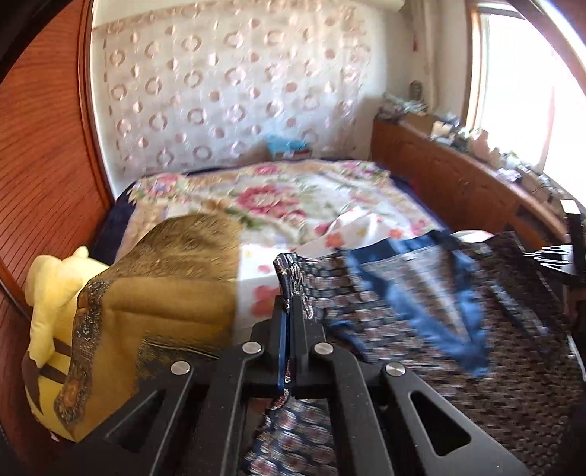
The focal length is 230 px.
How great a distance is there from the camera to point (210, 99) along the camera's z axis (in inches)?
56.18

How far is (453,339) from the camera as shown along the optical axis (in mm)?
198

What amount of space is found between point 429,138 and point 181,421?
6.026 ft

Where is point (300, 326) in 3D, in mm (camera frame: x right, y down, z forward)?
(3, 38, 93)

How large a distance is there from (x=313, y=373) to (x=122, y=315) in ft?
0.586

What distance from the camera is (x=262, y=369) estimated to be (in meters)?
0.070

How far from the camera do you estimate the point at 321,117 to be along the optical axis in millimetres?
1753

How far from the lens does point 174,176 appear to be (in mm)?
1067

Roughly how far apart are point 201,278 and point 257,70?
179.7 cm

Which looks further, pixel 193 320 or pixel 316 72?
pixel 316 72

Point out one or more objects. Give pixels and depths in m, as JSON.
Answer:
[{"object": "patterned garment", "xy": [423, 312], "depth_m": 0.231}]

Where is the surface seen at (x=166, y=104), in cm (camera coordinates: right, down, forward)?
(-94.9, -102.5, 132.7)

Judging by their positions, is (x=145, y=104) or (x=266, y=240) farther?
(x=145, y=104)

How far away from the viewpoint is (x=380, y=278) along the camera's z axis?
0.891ft

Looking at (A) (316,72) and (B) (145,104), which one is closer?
(B) (145,104)

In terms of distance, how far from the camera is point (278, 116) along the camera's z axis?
1683 millimetres

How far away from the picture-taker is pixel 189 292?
0.179 meters

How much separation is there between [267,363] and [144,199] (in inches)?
41.40
